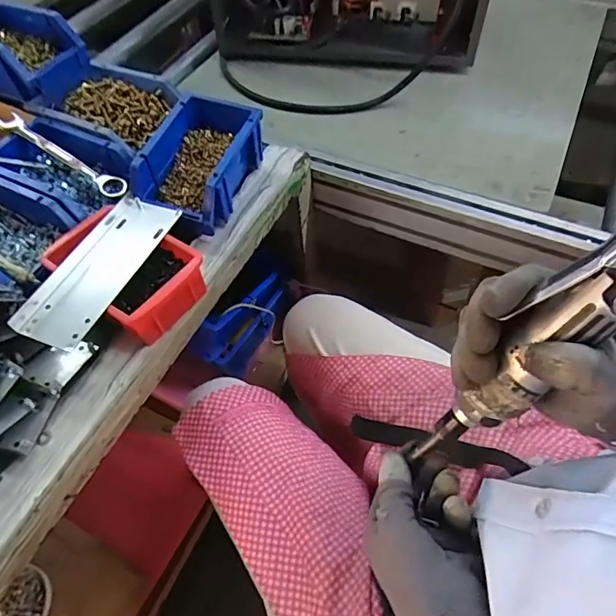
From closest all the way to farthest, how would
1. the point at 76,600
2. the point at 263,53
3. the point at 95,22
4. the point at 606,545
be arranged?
the point at 606,545
the point at 76,600
the point at 263,53
the point at 95,22

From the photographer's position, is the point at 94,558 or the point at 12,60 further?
the point at 94,558

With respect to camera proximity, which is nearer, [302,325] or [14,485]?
[14,485]

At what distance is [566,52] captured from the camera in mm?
892

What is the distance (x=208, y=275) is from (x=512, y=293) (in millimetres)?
331

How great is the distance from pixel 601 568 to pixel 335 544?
0.26m

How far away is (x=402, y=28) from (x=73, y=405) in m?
0.78

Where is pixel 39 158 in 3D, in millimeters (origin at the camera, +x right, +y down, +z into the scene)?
(-331, -184, 579)

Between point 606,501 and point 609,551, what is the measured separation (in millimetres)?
35

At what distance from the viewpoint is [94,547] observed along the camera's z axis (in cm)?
67.9

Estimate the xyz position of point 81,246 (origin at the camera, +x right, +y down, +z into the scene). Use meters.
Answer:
(-0.230, -0.063, 0.479)

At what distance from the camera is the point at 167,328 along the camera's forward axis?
468 mm

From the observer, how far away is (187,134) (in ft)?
1.93

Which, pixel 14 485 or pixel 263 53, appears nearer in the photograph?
pixel 14 485

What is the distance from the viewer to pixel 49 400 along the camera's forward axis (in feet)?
1.43

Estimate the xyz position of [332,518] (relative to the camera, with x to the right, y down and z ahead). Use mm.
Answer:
(24, 202, 456)

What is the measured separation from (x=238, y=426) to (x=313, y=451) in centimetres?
8.8

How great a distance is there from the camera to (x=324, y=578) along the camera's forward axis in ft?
1.37

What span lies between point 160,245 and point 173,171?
135 millimetres

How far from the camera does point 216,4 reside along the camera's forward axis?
2.548 ft

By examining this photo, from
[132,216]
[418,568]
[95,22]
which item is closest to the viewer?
[418,568]

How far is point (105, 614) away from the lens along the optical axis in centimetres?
63.1

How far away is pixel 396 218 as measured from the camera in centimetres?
65.0
